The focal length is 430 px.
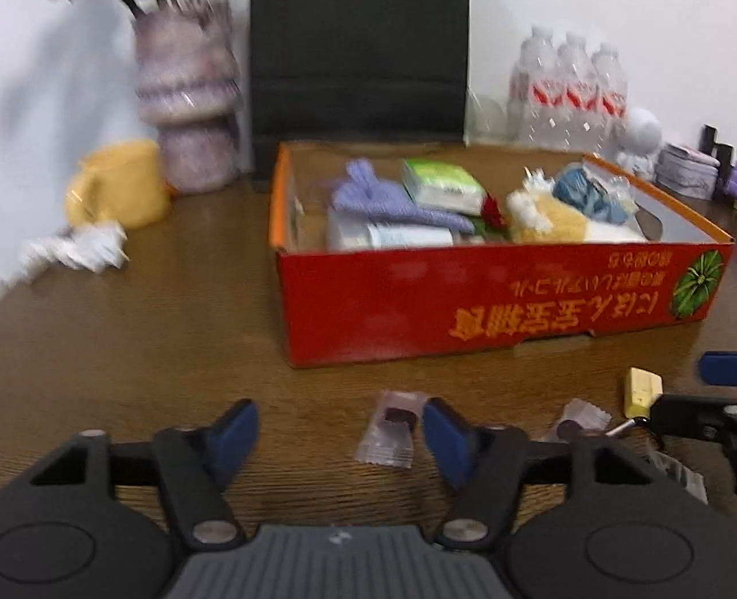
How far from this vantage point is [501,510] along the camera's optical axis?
0.216 feet

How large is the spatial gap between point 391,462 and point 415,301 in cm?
7.9

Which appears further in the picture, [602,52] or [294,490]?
[602,52]

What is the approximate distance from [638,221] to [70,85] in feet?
2.496

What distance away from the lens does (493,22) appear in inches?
19.90

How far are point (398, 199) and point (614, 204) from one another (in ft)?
0.567

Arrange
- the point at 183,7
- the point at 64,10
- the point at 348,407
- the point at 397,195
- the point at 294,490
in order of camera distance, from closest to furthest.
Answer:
the point at 294,490, the point at 348,407, the point at 397,195, the point at 183,7, the point at 64,10

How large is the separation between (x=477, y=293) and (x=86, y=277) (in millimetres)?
313

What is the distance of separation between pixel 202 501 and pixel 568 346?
235mm

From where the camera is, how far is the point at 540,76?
506 mm

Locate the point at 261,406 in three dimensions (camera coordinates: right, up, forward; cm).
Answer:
(-5.3, -5.3, 20.4)

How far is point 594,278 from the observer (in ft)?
0.724

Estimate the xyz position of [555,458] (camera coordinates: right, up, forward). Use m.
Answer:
(0.044, -0.037, 0.088)

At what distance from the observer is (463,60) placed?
431mm

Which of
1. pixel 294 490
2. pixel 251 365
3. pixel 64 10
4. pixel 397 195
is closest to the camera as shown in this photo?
pixel 294 490

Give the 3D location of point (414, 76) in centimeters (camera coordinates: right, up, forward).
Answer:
(5.5, 25.5, 44.2)

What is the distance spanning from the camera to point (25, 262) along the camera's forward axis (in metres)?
0.297

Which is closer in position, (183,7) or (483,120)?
(183,7)

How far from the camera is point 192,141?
1.497 ft

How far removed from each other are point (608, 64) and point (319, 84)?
450 millimetres

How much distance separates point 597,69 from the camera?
0.519 meters

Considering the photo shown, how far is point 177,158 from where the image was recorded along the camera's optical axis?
464 mm

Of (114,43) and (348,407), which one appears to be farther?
(114,43)
